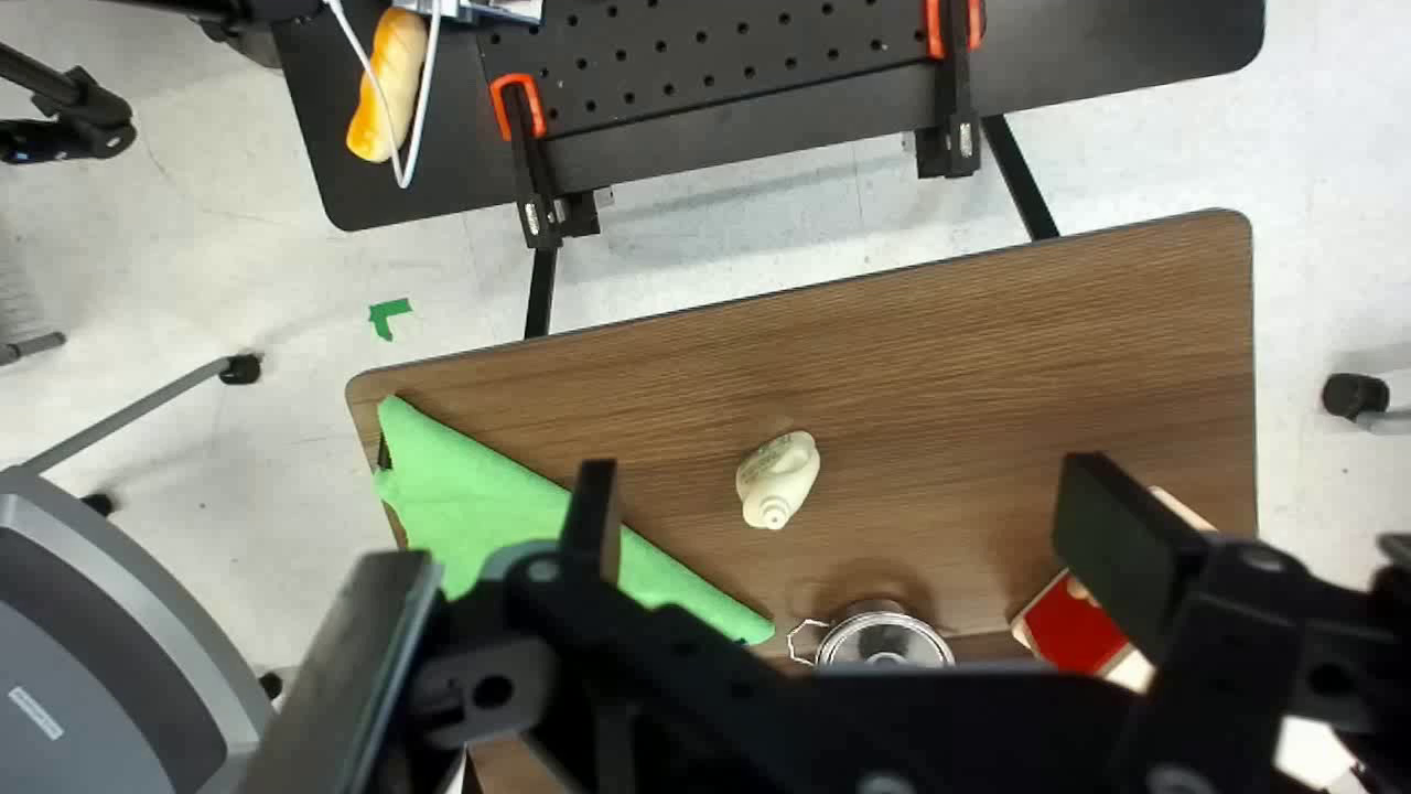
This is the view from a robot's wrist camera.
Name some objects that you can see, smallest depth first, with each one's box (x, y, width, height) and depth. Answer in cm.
orange and black clamp: [916, 0, 69, 179], 47.0 cm
black perforated metal plate: [478, 0, 448, 137], 51.1 cm
orange and black clamp: [489, 74, 74, 177], 51.4 cm
green cloth: [375, 396, 399, 248], 63.1 cm
gray chair: [0, 356, 273, 438], 97.2 cm

